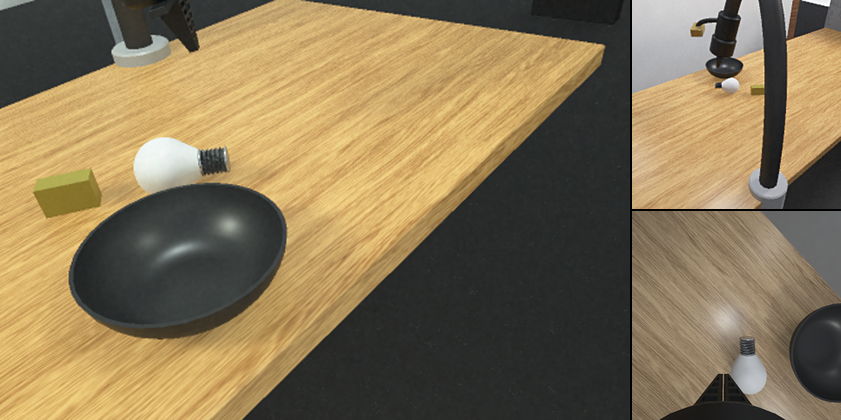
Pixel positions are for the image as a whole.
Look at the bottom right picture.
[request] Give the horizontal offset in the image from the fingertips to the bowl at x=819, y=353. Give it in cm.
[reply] Around 17.8 centimetres right.
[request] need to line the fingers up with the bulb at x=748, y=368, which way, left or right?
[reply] Right for the bulb at x=748, y=368.
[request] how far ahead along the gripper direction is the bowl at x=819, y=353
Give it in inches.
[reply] The bowl at x=819, y=353 is 4.5 inches ahead.
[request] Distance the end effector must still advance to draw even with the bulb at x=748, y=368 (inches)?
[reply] 2.6 inches in the pointing direction.
